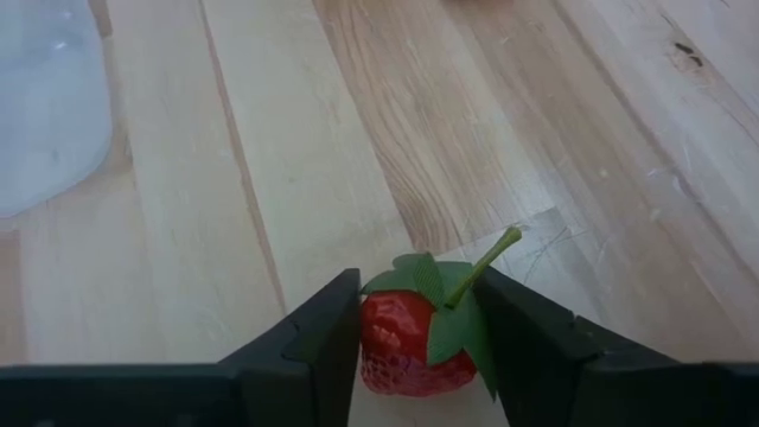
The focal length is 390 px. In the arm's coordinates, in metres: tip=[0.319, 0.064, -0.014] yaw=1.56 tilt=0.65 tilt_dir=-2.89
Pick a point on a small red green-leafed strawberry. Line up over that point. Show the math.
Small red green-leafed strawberry: pixel (425, 348)
Spot straight below the gripper: (419, 281)
Offset right in the picture ≈ 0.003 m
Offset up in the picture ≈ -0.017 m
Picture right, in the arm's axes = (cos(yaw), sin(yaw)) = (cos(1.56), sin(1.56)) = (0.011, 1.000)
Picture up, in the arm's axes = (-sin(yaw), cos(yaw)) = (-1.000, 0.011)
Move = offset right · picture right + offset up · picture up = 0.003 · (0.011, 1.000) + (-0.017) · (-1.000, 0.011) = (0.017, 0.003) m
New position = tip + move = (0.319, 0.064) + (0.017, 0.003) = (0.336, 0.067) m
Length of the move = √(0.017² + 0.003²) = 0.017 m
Lined up before the move (within 0.02 m)? 0.017 < 0.02, so yes
